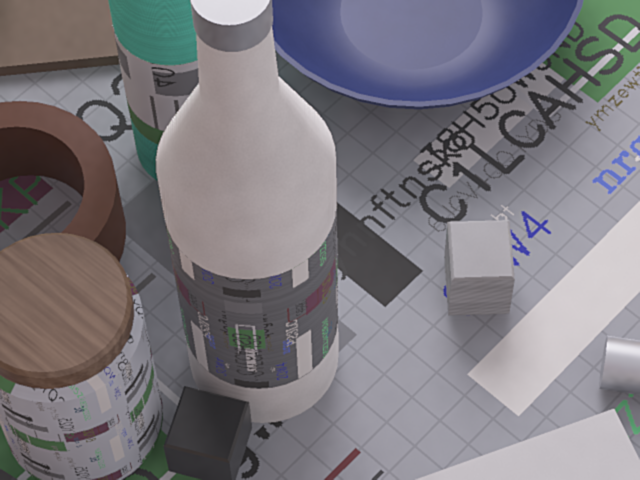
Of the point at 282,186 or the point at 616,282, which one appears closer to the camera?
the point at 282,186

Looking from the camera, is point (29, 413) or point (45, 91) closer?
point (29, 413)

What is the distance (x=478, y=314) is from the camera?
0.942 metres

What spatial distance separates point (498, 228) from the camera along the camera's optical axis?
3.032 feet

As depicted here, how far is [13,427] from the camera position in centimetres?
84.6

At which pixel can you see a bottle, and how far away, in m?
[251, 220], 0.749 m

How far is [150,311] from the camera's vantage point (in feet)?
3.110

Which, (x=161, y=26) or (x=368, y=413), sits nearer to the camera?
(x=161, y=26)

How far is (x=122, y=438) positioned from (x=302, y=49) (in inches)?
10.20

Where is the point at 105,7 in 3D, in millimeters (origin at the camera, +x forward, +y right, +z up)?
(1035, -121, 131)

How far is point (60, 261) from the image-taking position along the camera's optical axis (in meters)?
0.816

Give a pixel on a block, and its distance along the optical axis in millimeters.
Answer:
(479, 267), 913 millimeters

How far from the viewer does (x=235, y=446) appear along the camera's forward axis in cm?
87.6

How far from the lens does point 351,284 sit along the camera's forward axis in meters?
0.954

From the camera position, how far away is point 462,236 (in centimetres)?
92.2

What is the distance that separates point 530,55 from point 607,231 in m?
0.105

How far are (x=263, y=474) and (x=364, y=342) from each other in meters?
0.088

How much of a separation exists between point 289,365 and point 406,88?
0.209 metres

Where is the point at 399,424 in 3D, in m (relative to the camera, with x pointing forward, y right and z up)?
(0.914, 0.040, -0.092)
